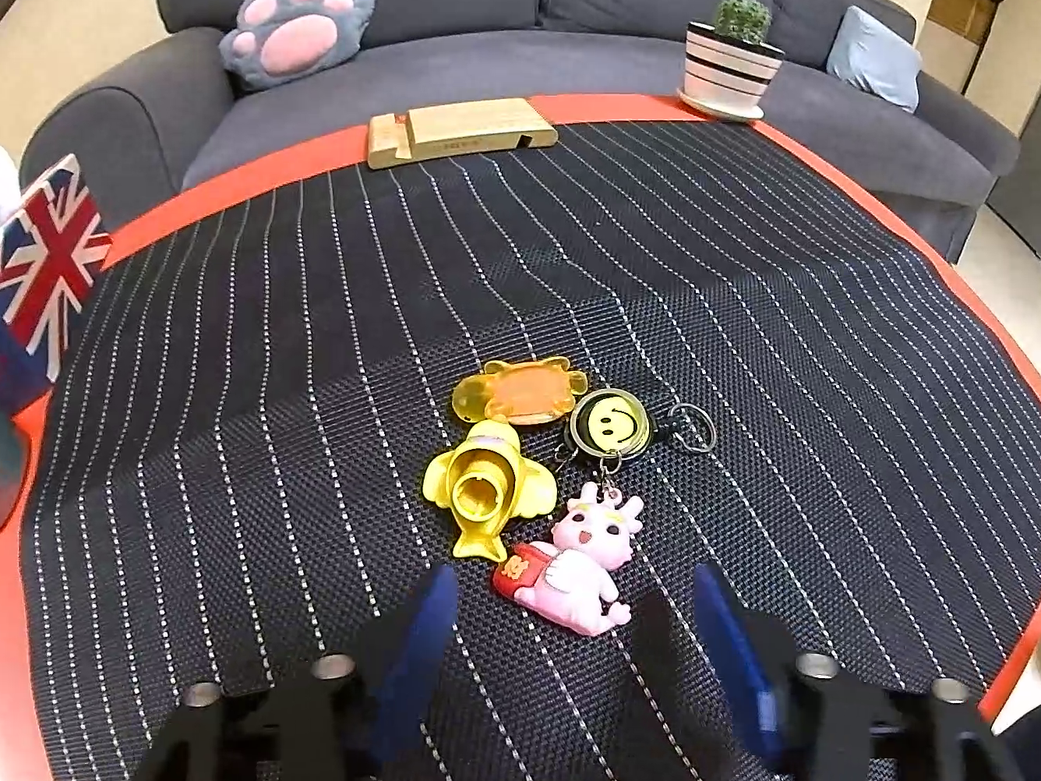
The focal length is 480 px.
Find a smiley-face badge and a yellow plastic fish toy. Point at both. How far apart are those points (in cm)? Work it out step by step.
Smiley-face badge: at (609, 421), depth ≈ 15.3 cm
Yellow plastic fish toy: at (485, 490), depth ≈ 12.7 cm
Difference in the image plane ≈ 4.1 cm
Depth difference = 15.3 − 12.7 = 2.6 cm
Distance = √(difference in the image plane² + depth difference²) = √(4.1² + 2.6²) = 4.9 cm
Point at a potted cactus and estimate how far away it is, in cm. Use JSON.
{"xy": [734, 55], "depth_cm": 29.7}
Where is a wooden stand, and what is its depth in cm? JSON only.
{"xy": [457, 129], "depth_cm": 26.0}
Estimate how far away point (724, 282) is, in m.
0.212
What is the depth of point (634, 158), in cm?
28.3
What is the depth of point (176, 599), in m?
0.114
